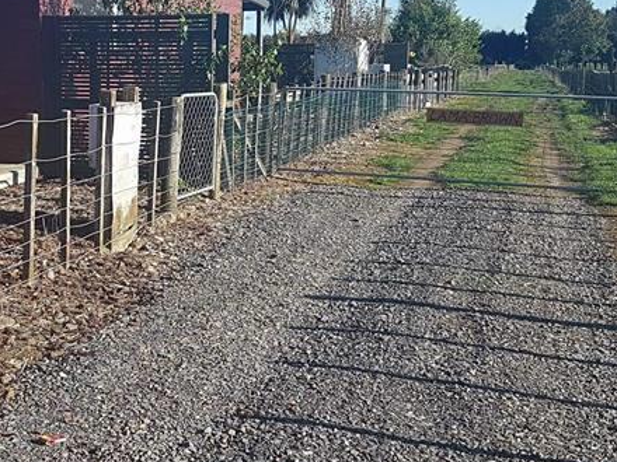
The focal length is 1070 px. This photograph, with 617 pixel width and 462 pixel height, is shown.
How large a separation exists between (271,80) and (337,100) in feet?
8.84

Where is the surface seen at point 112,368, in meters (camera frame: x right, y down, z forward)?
(-1.21, 0.86, 6.58)

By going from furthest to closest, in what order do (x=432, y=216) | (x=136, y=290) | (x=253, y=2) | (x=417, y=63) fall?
1. (x=417, y=63)
2. (x=253, y=2)
3. (x=432, y=216)
4. (x=136, y=290)

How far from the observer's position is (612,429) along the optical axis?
598 centimetres

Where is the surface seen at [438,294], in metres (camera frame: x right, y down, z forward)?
(1.05, 0.52, 9.00)

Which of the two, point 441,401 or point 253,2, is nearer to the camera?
point 441,401

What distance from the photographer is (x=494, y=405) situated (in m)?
6.25

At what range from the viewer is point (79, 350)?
22.8ft

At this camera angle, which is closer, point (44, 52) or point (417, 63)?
point (44, 52)

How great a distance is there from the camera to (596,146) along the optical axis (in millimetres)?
24393

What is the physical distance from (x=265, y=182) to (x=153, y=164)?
4.09 metres

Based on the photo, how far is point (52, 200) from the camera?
11889 mm

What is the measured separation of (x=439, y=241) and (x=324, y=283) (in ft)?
8.32

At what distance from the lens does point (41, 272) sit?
8661 mm

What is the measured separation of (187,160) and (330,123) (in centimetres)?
794

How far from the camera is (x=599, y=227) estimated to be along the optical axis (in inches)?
507

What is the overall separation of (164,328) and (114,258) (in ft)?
7.28

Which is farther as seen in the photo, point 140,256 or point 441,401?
point 140,256

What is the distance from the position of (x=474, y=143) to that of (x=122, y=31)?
11.4 meters

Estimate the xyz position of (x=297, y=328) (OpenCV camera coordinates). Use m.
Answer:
(-0.08, 0.70, 7.80)

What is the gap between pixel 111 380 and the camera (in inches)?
250

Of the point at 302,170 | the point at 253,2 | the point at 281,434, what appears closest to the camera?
the point at 281,434

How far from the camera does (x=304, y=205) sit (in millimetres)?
13677
